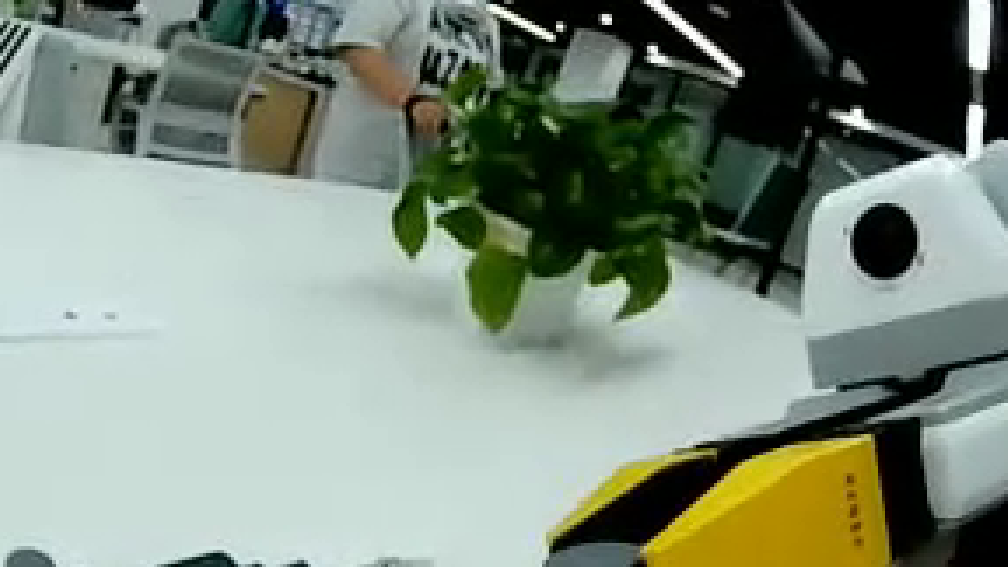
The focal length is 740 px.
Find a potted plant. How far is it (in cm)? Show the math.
Location: (561, 194)
Endpoints: (407, 185), (670, 241)
Size in pixels = sqrt((670 - 407)^2 + (241 - 185)^2) = 269 px
Actual size: about 28.8 cm
Depth = focal length * actual size / size in pixels = 740 * 28.8 / 269 = 79.2 cm
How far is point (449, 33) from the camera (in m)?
1.739
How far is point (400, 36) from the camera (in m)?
1.672
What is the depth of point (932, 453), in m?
0.135
